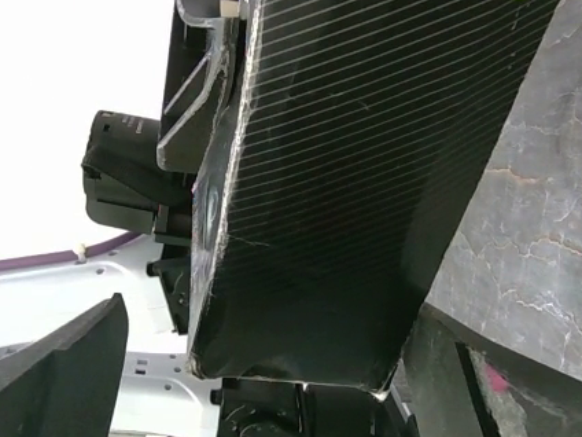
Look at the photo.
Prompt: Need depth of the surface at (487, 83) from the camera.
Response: 97 mm

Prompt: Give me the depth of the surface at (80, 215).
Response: 708 mm

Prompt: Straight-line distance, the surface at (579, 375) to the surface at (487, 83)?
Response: 202 mm

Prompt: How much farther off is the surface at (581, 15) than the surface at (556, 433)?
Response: 208 mm

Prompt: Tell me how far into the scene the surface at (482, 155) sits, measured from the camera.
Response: 106 mm

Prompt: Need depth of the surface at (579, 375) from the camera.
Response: 246 mm

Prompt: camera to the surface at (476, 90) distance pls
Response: 98 mm

